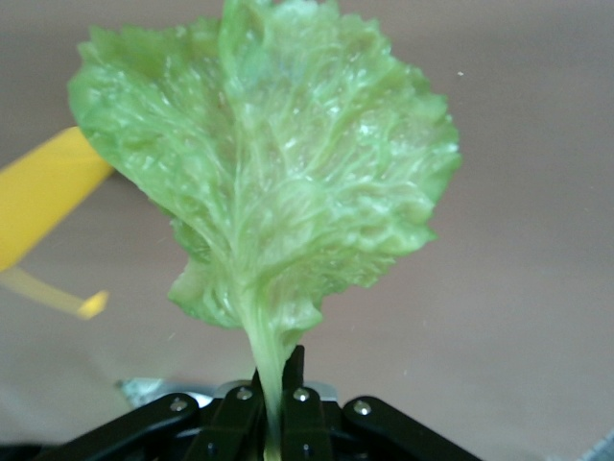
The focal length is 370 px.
If I'm looking through this camera, how far away is the surface at (132, 296) (inches)? Don't use digits.
eighteen inches

Using depth, how far is the surface at (554, 225) from the surface at (132, 296) (inches)? Don't use digits.
eighteen inches

Which sits in front relative to the camera, the surface at (554, 225) or the surface at (118, 423)?
the surface at (118, 423)

Can you tell me which is farther away, the surface at (478, 317) or the surface at (342, 211)?
the surface at (478, 317)

